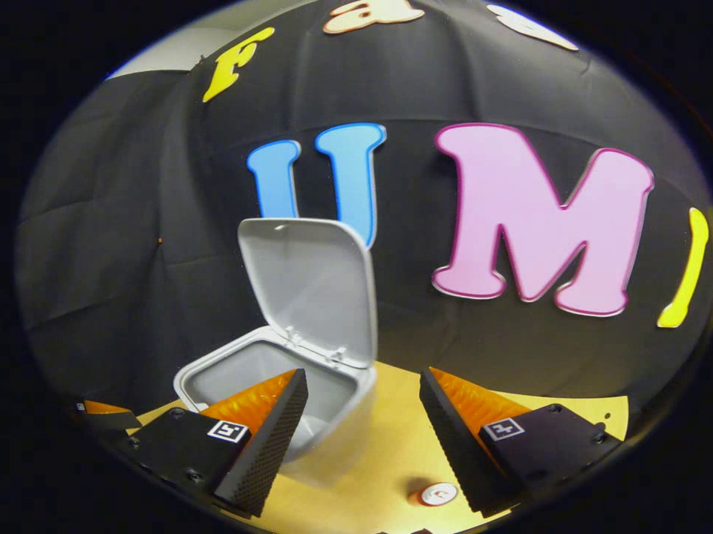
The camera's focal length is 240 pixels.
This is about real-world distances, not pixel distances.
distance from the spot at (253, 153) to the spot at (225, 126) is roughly 0.128 m
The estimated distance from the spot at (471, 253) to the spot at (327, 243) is 0.241 m.
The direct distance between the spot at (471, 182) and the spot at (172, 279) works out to 0.847 m.
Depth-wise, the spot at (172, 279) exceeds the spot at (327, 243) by 0.393 m.
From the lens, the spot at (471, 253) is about 0.340 m away.
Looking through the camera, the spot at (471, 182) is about 0.294 m away.
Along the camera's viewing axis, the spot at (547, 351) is 0.322 m out.
